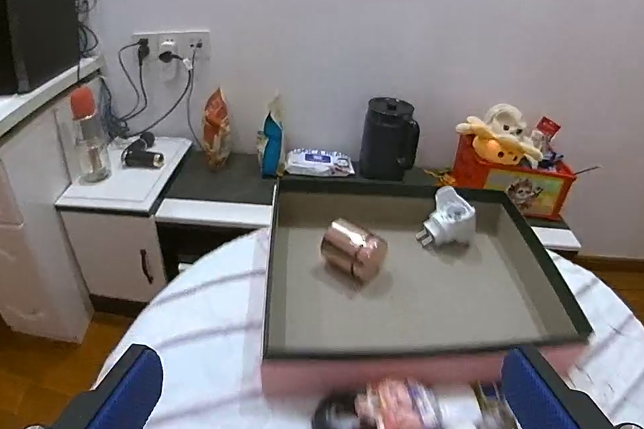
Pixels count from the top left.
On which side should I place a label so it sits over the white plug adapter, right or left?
Right.
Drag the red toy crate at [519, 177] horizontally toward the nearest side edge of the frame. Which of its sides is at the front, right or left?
Right.
